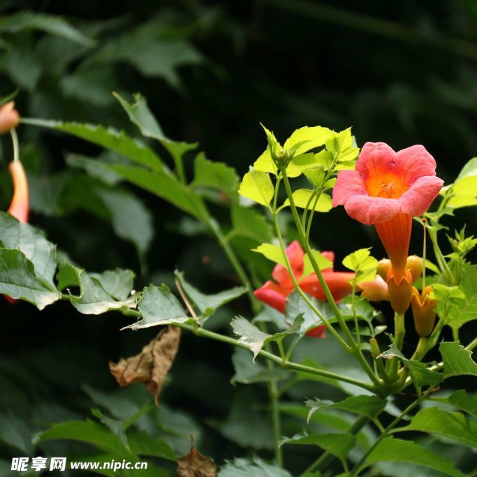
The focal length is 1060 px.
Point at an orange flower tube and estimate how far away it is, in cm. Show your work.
Location: (390, 204)
Opposite edges: (383, 142), (401, 314)
Apparent span = √((401 − 383)² + (314 − 142)²) = 173 px
True span ≈ 7.2 cm
Distance = focal length × true span ÷ apparent span = 1060 × 7.2 ÷ 173 = 44.1 cm
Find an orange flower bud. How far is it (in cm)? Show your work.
Location: (19, 192)
Opposite edges: (17, 160), (22, 221)
Apparent span = √((22 − 17)² + (221 − 160)²) = 61 px
True span ≈ 3.1 cm
Distance = focal length × true span ÷ apparent span = 1060 × 3.1 ÷ 61 = 53.9 cm
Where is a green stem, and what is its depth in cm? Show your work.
Location: (325, 285)
Opposite edges: (281, 171), (374, 383)
Apparent span = √((374 − 281)² + (383 − 171)²) = 232 px
True span ≈ 9.4 cm
Distance = focal length × true span ÷ apparent span = 1060 × 9.4 ÷ 232 = 42.9 cm
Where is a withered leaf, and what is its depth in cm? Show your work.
Location: (149, 362)
Opposite edges: (122, 387), (180, 334)
Apparent span = √((180 − 122)² + (387 − 334)²) = 79 px
True span ≈ 3.6 cm
Distance = focal length × true span ÷ apparent span = 1060 × 3.6 ÷ 79 = 48.3 cm
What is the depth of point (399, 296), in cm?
44.4
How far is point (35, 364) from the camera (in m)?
0.643
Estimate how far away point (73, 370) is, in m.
0.651
